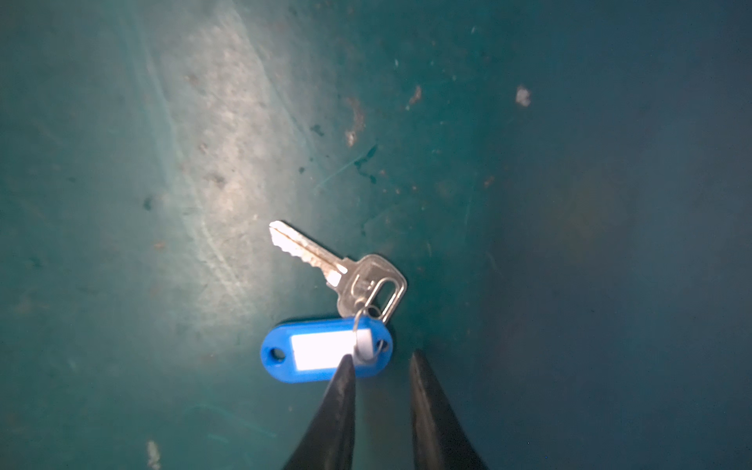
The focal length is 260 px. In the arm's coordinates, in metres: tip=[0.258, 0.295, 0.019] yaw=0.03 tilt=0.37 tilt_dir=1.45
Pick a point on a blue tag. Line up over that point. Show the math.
Blue tag: pixel (304, 348)
Going straight down, the gripper lands at: (374, 356)
Error right in the image ≈ -0.026 m
Error up in the image ≈ 0.004 m
Image right, in the arm's axes = (cos(yaw), sin(yaw)) = (cos(0.03), sin(0.03)) = (1.000, 0.030)
Image up, in the arm's axes = (-sin(yaw), cos(yaw)) = (-0.030, 1.000)
Move = error right * image right + error up * image up = -0.026 * (1.000, 0.030) + 0.004 * (-0.030, 1.000) = (-0.026, 0.003) m
New position = tip + move = (0.258, 0.295) + (-0.026, 0.003) = (0.232, 0.298) m
Length of the move = sqrt((-0.026)^2 + 0.003^2) = 0.026 m
Lined up before the move (within 0.02 m)? 0.026 >= 0.02, so no
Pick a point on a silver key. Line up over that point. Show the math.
Silver key: pixel (358, 279)
Going straight down, the gripper lands at: (374, 356)
Error right in the image ≈ -0.005 m
Error up in the image ≈ 0.027 m
Image right, in the arm's axes = (cos(yaw), sin(yaw)) = (cos(0.03), sin(0.03)) = (1.000, 0.030)
Image up, in the arm's axes = (-sin(yaw), cos(yaw)) = (-0.030, 1.000)
Move = error right * image right + error up * image up = -0.005 * (1.000, 0.030) + 0.027 * (-0.030, 1.000) = (-0.006, 0.027) m
New position = tip + move = (0.258, 0.295) + (-0.006, 0.027) = (0.252, 0.322) m
Length of the move = sqrt((-0.006)^2 + 0.027^2) = 0.028 m
Lined up before the move (within 0.02 m)? 0.028 >= 0.02, so no
